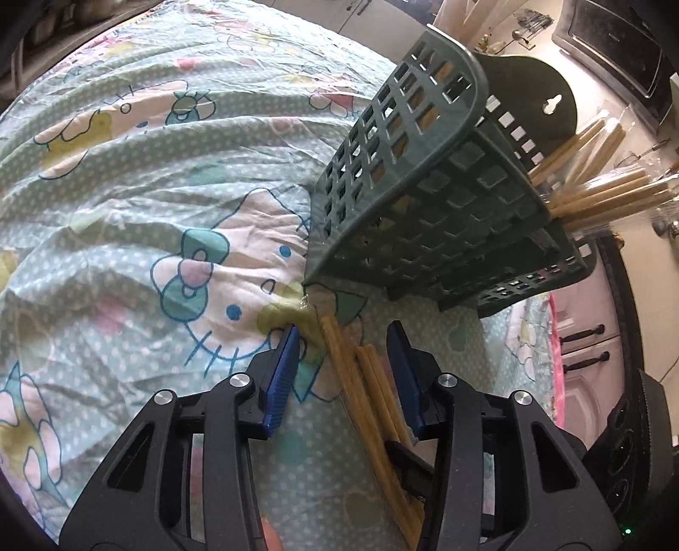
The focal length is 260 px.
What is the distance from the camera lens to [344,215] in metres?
0.115

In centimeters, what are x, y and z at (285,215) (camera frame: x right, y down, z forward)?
(-3.0, -3.1, 14.3)

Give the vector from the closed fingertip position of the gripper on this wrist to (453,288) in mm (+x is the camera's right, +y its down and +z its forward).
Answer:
(75, -23, 30)

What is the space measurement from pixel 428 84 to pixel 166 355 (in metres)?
0.142

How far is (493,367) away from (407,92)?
0.219 m

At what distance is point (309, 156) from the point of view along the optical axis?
0.169m

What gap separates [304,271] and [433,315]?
9.7 centimetres

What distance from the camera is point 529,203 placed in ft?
0.250

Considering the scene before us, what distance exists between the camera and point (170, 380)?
0.271 ft

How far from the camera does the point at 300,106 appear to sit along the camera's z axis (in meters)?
0.181

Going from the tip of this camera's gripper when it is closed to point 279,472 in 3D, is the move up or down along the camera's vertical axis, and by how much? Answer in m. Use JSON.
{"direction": "down", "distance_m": 0.054}

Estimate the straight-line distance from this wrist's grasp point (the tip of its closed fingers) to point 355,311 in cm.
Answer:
1.9

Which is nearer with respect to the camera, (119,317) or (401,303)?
(119,317)

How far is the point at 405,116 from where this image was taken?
0.079m

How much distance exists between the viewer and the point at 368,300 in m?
0.148

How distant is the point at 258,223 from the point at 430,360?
4.12 inches

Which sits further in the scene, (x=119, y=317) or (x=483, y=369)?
(x=483, y=369)

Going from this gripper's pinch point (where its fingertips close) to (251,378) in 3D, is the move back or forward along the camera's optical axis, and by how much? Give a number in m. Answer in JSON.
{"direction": "back", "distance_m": 0.052}

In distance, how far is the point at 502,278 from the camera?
0.141 m

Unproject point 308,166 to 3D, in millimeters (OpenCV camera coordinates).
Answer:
(-20, -70, 166)

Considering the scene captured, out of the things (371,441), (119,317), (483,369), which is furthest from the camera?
(483,369)

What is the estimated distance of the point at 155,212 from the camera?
101 mm

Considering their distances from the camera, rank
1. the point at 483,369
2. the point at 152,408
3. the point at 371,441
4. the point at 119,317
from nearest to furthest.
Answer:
the point at 152,408 → the point at 119,317 → the point at 371,441 → the point at 483,369

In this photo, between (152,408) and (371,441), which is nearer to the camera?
(152,408)

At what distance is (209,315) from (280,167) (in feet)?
0.330

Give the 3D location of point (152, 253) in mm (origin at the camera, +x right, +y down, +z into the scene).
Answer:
(-83, -8, 95)
